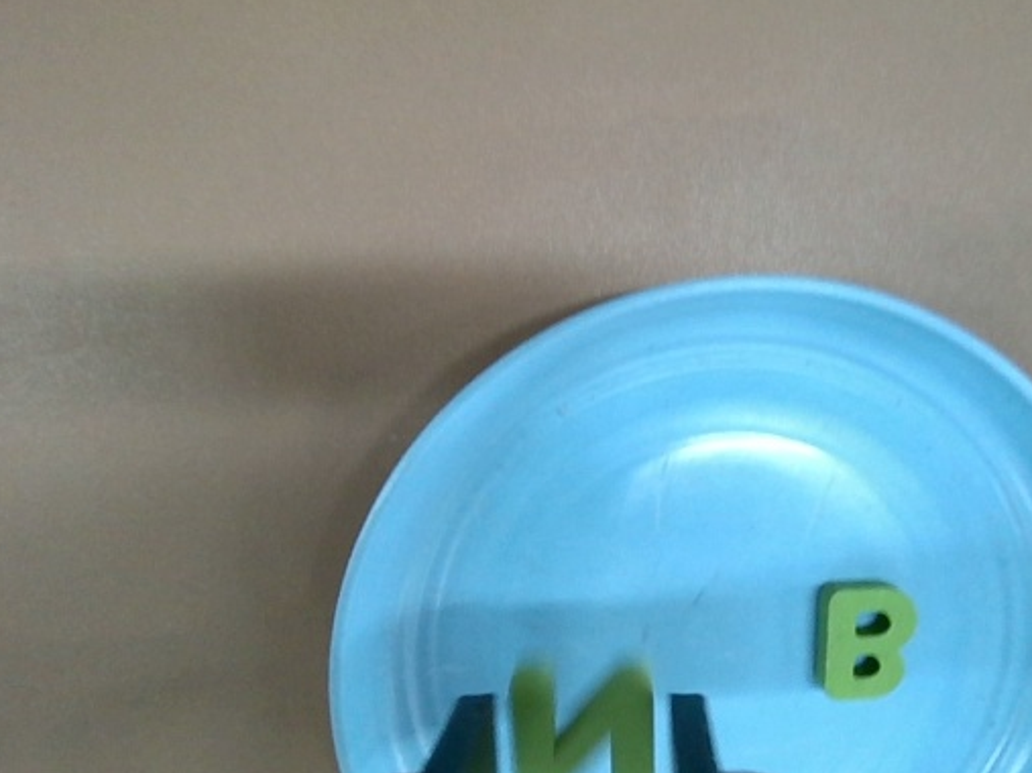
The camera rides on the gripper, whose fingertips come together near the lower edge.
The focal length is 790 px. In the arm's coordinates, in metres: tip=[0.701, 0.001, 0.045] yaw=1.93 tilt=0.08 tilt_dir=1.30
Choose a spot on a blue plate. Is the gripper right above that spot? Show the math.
Blue plate: at (642, 497)
Where the gripper would land: (578, 656)
Error right in the picture ≈ 0.017 m
Error up in the picture ≈ 0.042 m
Picture right, in the arm's axes = (cos(yaw), sin(yaw)) = (cos(1.93), sin(1.93)) = (-0.352, 0.936)
Picture up, in the arm's axes = (-sin(yaw), cos(yaw)) = (-0.936, -0.352)
Move = error right · picture right + error up · picture up = 0.017 · (-0.352, 0.936) + 0.042 · (-0.936, -0.352) = (-0.045, 0.001) m
New position = tip + move = (0.701, 0.001) + (-0.045, 0.001) = (0.656, 0.002) m
Distance to move = √((-0.045)² + 0.001²) = 0.045 m
Lined up (within 0.02 m)? 0.045 ≥ 0.02, so no
